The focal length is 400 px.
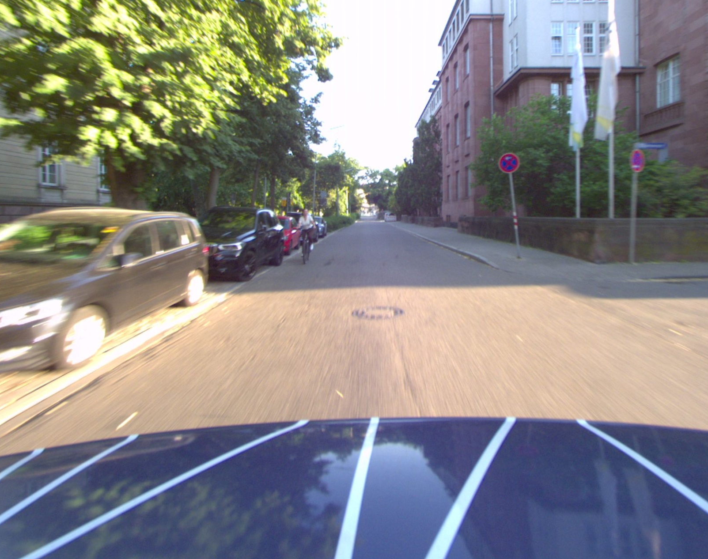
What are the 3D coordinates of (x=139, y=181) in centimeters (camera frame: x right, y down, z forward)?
(-640, -300, 1217)

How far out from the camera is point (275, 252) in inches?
470

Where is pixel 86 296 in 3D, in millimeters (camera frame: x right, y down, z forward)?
(-2820, 143, 4523)

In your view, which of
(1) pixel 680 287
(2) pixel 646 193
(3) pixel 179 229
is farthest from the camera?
(2) pixel 646 193

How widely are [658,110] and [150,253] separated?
24890mm

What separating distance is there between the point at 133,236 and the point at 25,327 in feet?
6.01

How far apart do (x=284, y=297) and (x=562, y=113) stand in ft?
62.0

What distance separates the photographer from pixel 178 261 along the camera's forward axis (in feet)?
21.5

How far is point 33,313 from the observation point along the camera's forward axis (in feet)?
13.4

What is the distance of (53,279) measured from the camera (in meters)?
4.56

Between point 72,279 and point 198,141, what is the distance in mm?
7980

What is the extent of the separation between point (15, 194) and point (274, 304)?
22.3 metres

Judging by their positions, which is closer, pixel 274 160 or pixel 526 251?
pixel 526 251

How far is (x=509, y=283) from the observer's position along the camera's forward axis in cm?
925

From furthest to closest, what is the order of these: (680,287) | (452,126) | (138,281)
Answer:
(452,126) > (680,287) > (138,281)

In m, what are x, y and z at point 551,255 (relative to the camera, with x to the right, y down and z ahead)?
(6.66, -0.82, 13.13)

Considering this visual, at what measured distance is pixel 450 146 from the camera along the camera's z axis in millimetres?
35304

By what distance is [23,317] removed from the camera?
157 inches

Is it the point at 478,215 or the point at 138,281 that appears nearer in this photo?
the point at 138,281

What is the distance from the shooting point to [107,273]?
4931mm

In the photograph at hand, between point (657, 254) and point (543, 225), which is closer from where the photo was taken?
point (657, 254)

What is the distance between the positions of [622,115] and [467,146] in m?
9.89

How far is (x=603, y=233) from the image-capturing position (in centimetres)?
1044
